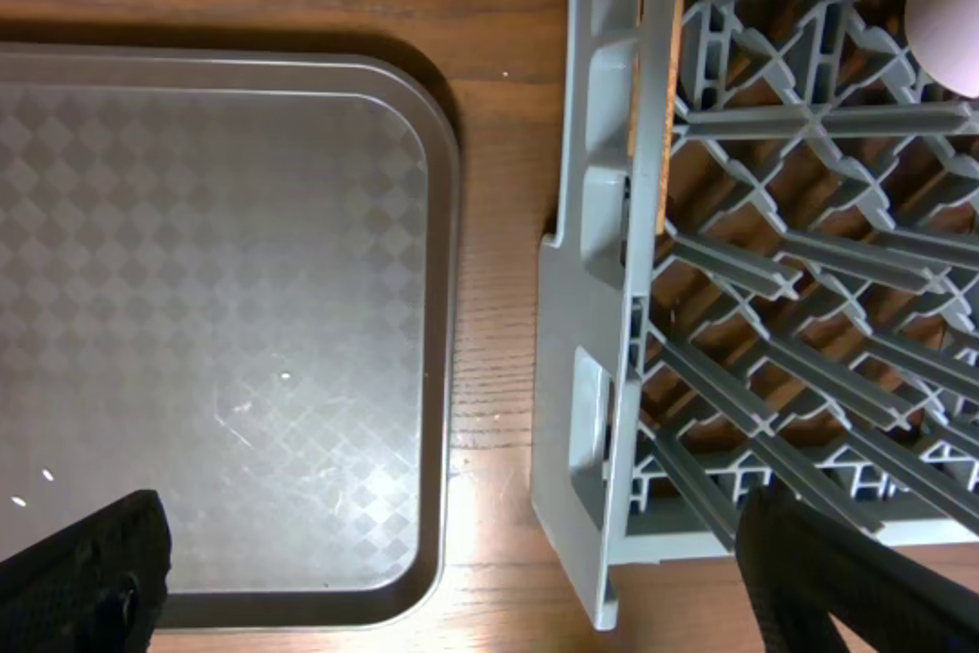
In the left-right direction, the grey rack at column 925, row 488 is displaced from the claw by 22.1 cm to the right.
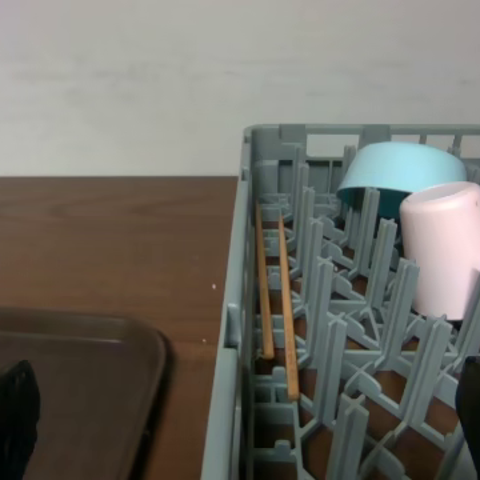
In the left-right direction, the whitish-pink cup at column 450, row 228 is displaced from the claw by 14.3 cm to the right.
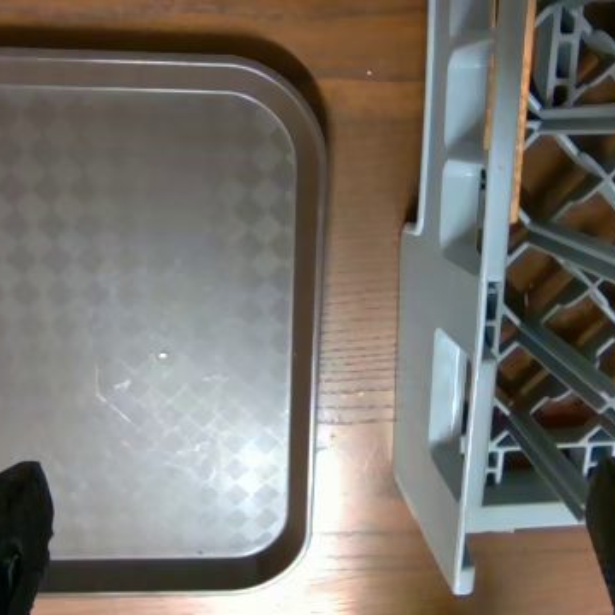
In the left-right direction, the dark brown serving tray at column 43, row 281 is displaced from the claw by 13.7 cm to the left.
